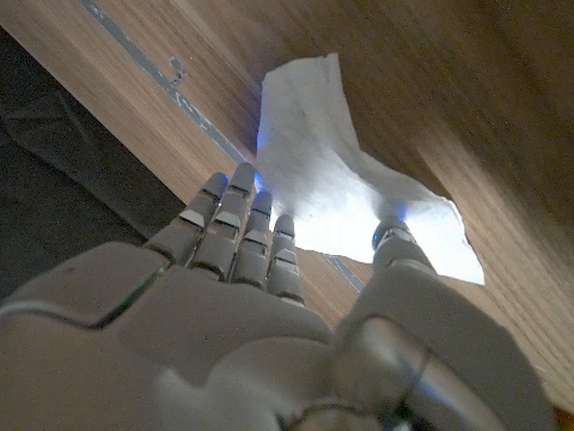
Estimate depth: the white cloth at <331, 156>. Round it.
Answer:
~13 cm
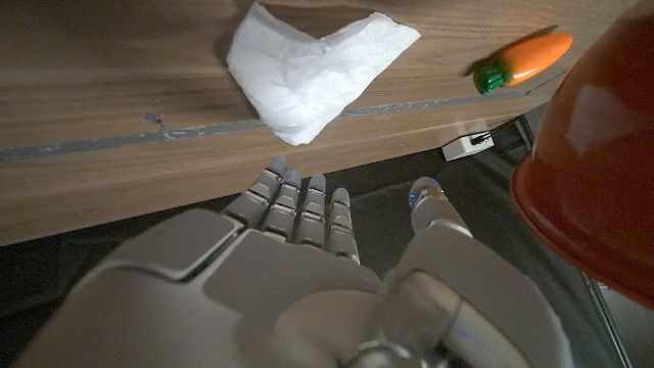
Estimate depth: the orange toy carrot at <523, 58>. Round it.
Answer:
~25 cm
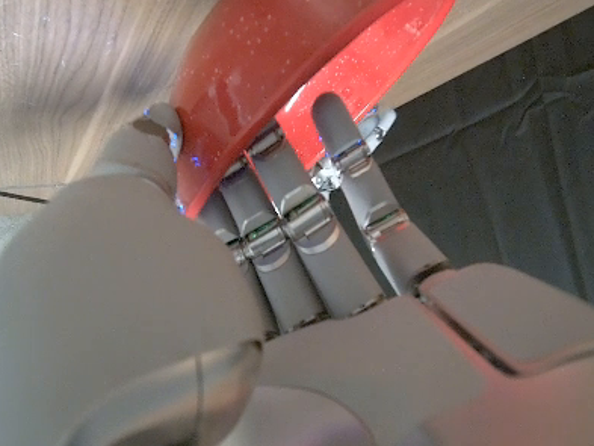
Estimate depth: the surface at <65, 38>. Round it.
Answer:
~27 cm
